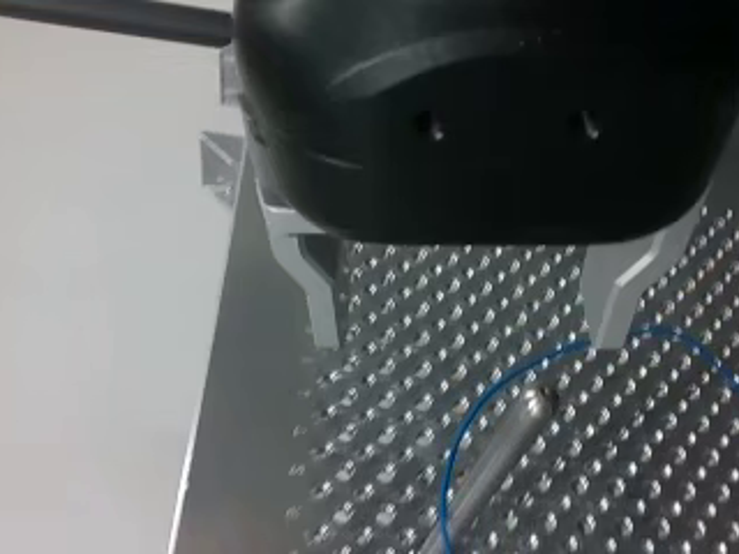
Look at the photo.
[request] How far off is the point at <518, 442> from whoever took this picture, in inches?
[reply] 8.1 inches.
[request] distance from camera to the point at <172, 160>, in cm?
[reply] 50.5 centimeters.
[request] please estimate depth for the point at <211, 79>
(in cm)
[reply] 56.6 centimeters.
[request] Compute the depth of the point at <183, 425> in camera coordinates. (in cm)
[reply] 37.6 centimeters.
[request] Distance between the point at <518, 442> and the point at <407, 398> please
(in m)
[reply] 0.163 meters.
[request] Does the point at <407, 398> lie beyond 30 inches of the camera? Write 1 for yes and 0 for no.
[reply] 0
